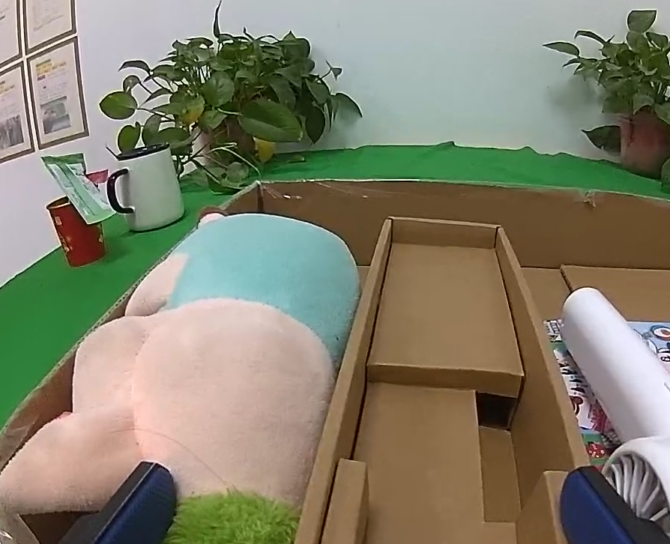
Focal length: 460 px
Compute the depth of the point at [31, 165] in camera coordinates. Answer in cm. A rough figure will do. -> 135 cm
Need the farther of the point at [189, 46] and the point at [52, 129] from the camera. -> The point at [52, 129]
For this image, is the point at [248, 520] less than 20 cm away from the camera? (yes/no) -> Yes
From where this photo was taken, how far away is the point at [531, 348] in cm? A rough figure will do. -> 18 cm
